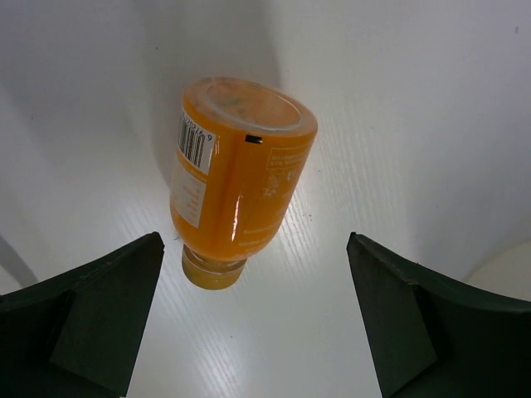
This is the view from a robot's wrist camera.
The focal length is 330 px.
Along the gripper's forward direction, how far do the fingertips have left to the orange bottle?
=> 1.4 cm
